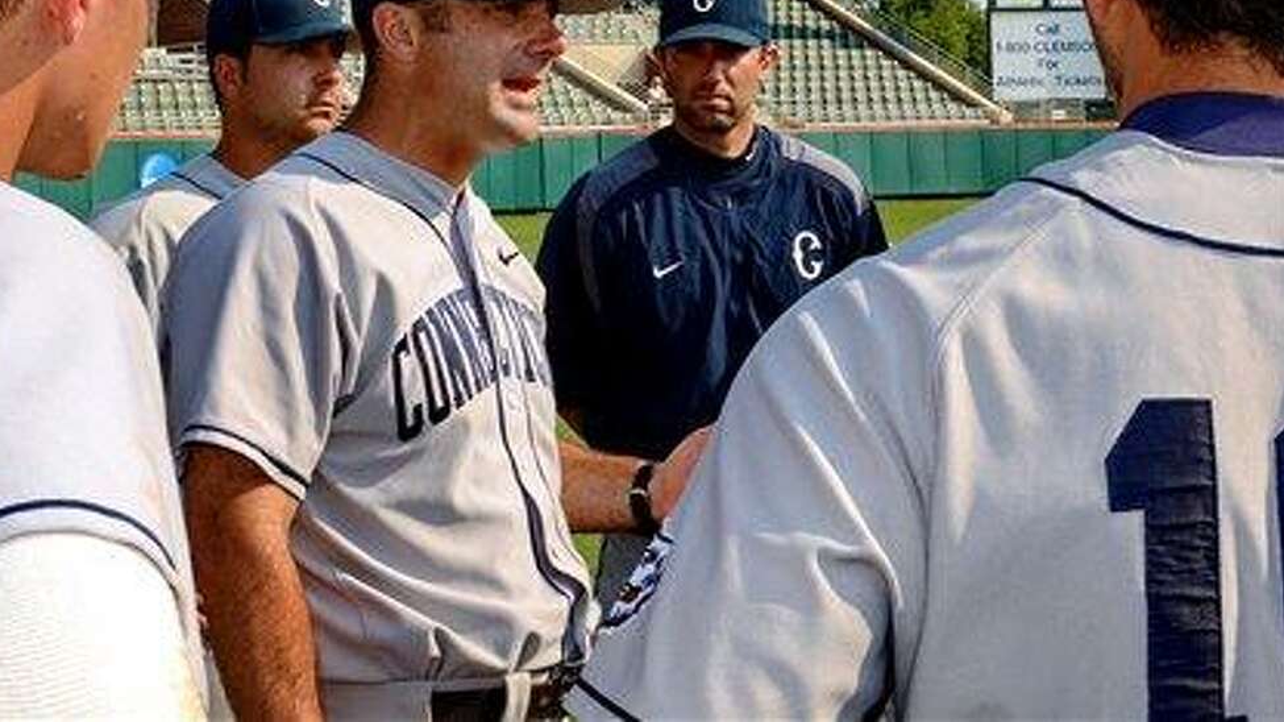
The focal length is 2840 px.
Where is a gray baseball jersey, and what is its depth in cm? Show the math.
Pixel: (386, 414)
Endpoints: (282, 162), (495, 669)
Span in pixels = √((495 − 282)² + (669 − 162)²) = 550 px
Real span ≈ 60.0 cm
Depth = focal length × real span ÷ span in pixels = 2840 × 60.0 ÷ 550 = 309.8 cm
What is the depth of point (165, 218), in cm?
339.4
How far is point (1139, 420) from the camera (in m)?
2.861
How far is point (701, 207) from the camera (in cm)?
341.8
